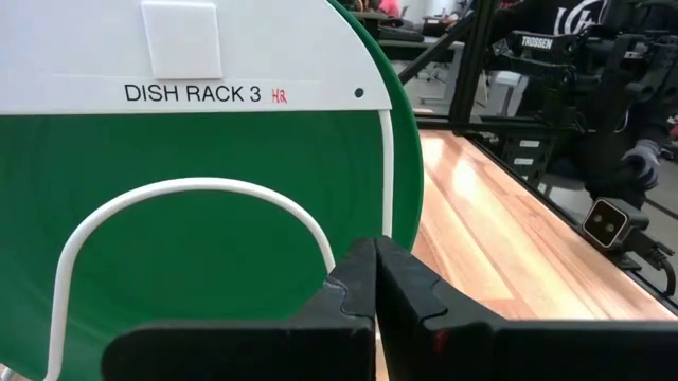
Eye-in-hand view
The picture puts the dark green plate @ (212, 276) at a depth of 7.2in.
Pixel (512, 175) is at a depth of 22.5in.
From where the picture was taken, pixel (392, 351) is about 3.2in away.
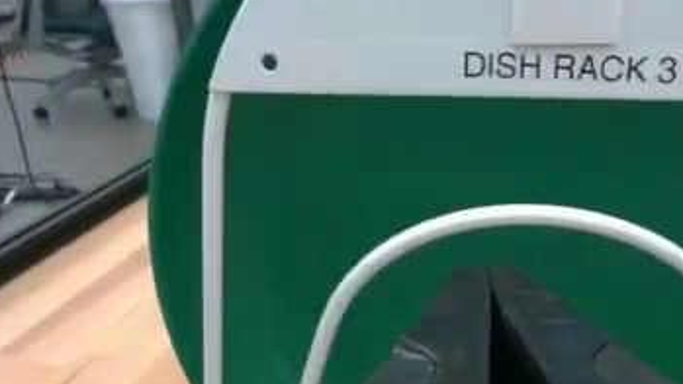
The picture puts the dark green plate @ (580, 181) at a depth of 6.4in.
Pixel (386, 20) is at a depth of 6.2in.
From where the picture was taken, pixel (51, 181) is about 98.4in away.
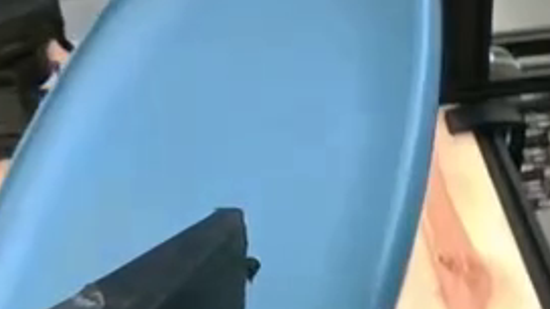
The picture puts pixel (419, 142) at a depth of 4.6in.
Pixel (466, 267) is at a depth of 16.8in.
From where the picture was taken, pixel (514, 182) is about 18.5in away.
